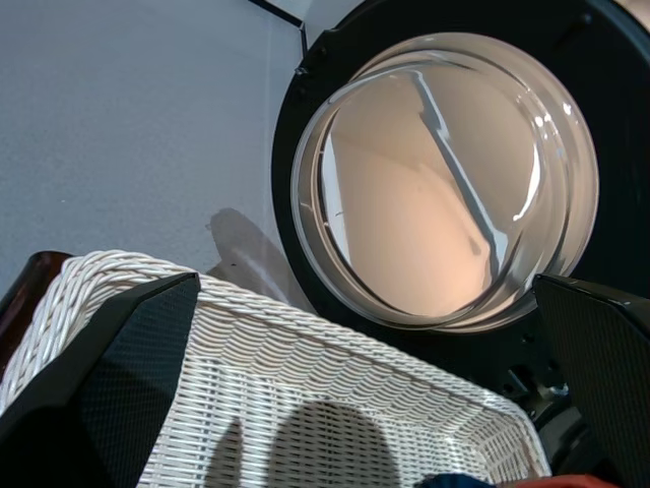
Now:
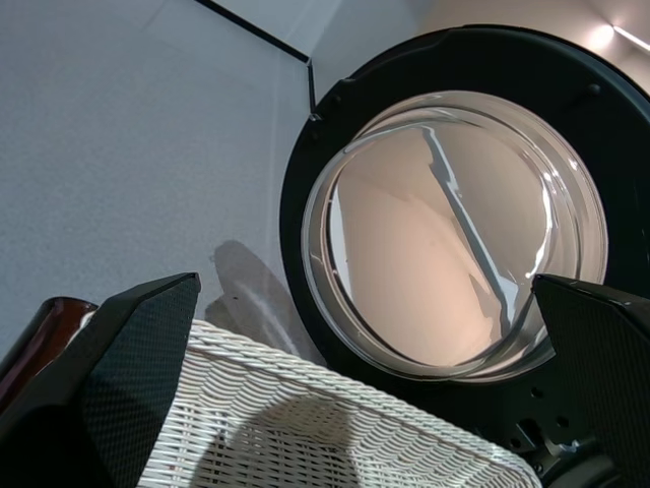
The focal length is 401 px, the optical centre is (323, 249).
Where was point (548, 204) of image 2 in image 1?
[539, 150]
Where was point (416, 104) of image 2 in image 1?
[406, 48]
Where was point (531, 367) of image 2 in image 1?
[522, 314]
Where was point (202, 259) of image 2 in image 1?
[199, 227]
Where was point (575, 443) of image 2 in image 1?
[566, 387]
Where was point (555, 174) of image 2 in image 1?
[547, 118]
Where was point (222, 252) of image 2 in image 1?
[219, 220]
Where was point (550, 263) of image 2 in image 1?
[538, 207]
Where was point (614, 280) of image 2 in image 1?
[605, 221]
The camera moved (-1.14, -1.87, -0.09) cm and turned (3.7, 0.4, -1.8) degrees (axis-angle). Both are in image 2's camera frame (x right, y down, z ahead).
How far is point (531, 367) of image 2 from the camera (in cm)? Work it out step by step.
In image 1: (522, 314)
Lens distortion: small
With the camera's turn undone = (522, 314) rotated by (-3.7, -0.4, 1.8) degrees = (519, 347)
Shift in y = 347 − 367 = -20 px
Pixels from centre = 347 − 249 = 98 px
Depth = (focal length × move down − pixels from centre × move ahead) ÷ shift = (401 × (-1.87) − 98 × (-0.09)) ÷ (-20) = (-749.87 − (-8.82)) ÷ (-20) = -741.05 ÷ (-20) = 37.1 cm
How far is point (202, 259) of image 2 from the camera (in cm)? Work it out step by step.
In image 1: (199, 227)
Lens distortion: small
With the camera's turn undone = (199, 227) rotated by (-3.7, -0.4, 1.8) degrees = (196, 249)
Shift in y = 249 − 259 = -10 px
Pixels from centre = 249 − 249 = 0 px
Depth = (focal length × move down − pixels from centre × move ahead) ÷ shift = (401 × (-1.87) − 0 × (-0.09)) ÷ (-10) = (-749.87 − 0) ÷ (-10) = -749.87 ÷ (-10) = 75.0 cm
